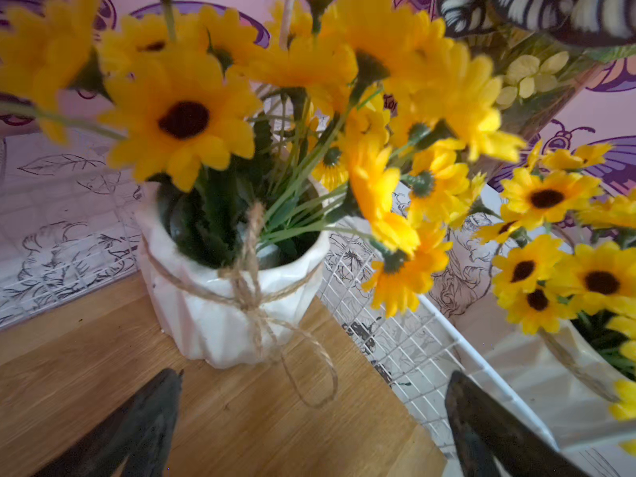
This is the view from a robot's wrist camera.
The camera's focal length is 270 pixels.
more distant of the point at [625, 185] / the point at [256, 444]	the point at [625, 185]
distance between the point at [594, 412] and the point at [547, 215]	11.7 cm
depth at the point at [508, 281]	14.2 cm
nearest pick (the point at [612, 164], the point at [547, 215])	the point at [547, 215]
